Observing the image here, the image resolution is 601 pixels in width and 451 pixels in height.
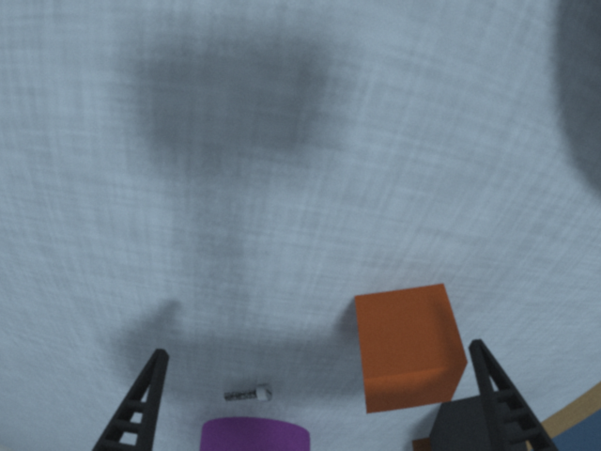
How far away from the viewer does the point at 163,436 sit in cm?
31.3

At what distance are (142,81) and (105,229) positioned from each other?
0.064 m

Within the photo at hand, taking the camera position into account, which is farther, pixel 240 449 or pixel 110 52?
pixel 240 449

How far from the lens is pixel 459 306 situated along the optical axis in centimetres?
16.1

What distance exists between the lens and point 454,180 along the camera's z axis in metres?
0.115

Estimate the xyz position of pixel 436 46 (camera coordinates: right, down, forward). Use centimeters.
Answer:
(3.6, -4.8, 8.6)

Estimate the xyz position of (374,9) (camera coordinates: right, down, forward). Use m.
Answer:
(0.019, -0.055, 0.081)

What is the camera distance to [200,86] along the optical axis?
0.311 feet

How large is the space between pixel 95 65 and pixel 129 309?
11.8 centimetres

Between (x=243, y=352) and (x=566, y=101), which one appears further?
(x=243, y=352)

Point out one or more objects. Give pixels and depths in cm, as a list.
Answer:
- cube (408,348): 13.0 cm
- bolt (251,394): 20.9 cm

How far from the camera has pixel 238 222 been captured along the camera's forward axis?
0.417 feet

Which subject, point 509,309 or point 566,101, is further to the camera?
point 509,309

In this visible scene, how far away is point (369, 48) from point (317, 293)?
100 millimetres

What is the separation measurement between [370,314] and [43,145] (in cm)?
14.0

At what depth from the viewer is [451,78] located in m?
0.092

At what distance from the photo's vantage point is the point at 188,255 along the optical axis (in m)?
0.138

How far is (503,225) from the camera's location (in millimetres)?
128
